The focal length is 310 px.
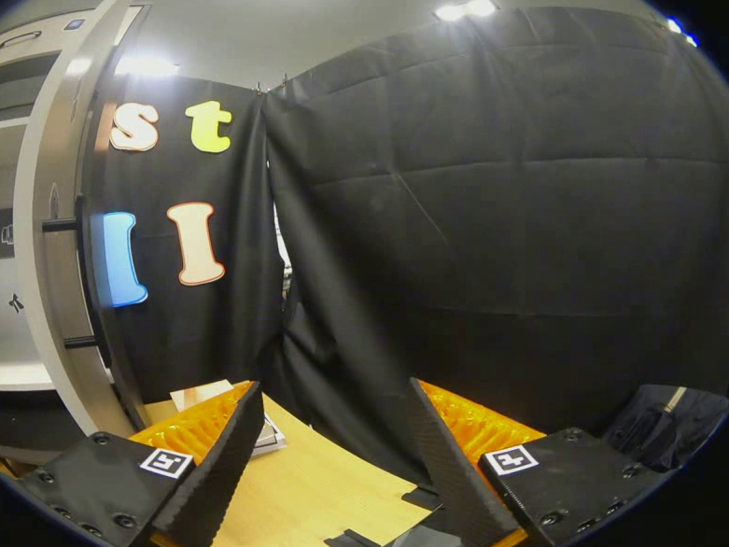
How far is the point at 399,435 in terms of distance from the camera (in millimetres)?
815

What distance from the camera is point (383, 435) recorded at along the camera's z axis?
86.2cm

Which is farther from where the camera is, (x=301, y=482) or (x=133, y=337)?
(x=133, y=337)

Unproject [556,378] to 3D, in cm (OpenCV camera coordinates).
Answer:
(44.4, 27.3, 53.5)

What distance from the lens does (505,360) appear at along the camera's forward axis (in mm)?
608

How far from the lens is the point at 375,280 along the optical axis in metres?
0.80

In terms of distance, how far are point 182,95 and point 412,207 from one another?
1.00m

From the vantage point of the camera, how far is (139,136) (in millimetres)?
656

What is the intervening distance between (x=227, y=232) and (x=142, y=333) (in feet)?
1.65

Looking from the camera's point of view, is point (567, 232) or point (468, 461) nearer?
point (468, 461)

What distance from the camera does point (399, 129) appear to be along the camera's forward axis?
2.313ft

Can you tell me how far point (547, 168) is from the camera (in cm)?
51.1

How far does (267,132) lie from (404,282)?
3.010 feet

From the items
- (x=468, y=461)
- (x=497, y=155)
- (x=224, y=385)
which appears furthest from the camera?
(x=224, y=385)

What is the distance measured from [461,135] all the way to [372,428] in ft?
3.37

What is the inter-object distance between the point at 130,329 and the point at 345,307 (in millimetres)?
661

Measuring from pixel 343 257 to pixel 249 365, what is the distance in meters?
0.58

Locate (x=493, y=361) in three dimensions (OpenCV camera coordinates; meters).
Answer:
(0.306, 0.236, 0.625)

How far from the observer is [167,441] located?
0.07 meters

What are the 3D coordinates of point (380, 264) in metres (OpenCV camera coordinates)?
(0.043, -0.026, 0.784)

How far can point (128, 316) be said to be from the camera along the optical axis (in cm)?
64.5

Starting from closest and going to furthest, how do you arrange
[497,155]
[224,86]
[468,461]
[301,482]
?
1. [468,461]
2. [301,482]
3. [497,155]
4. [224,86]

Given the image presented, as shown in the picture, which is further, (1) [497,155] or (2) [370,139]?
(2) [370,139]
